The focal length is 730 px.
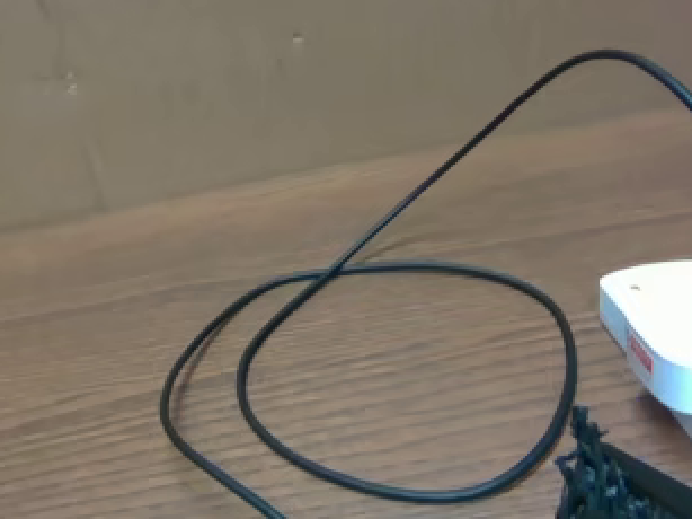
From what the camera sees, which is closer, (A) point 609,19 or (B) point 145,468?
(B) point 145,468

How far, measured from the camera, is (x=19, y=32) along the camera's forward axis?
552 mm

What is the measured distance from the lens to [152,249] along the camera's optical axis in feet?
1.822

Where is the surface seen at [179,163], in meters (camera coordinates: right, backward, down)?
(-0.146, -0.621, -0.083)

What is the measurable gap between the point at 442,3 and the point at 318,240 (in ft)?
0.705

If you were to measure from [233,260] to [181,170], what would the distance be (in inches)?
5.58

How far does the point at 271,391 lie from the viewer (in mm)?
396

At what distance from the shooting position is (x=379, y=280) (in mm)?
474

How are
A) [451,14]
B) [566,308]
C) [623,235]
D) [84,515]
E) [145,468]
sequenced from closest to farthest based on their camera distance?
[84,515], [145,468], [566,308], [623,235], [451,14]

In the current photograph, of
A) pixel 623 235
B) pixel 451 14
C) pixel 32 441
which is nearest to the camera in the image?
pixel 32 441

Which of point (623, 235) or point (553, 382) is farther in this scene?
point (623, 235)

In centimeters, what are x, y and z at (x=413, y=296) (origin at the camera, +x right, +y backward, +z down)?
(3.8, -45.4, 2.2)

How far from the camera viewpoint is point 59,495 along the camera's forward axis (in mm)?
348

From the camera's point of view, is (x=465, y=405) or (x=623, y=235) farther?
(x=623, y=235)

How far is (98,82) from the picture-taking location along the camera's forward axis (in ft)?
1.900

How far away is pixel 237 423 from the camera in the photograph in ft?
1.236

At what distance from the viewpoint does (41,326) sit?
47.9cm

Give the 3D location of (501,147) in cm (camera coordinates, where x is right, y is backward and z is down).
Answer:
(12.2, -62.0, -9.1)

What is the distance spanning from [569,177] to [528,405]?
0.784 feet

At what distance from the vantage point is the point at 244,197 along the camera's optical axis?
0.613 m

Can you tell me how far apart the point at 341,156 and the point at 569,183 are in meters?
0.183

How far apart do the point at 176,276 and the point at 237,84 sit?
17.7 cm

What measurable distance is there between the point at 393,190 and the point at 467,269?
0.131m
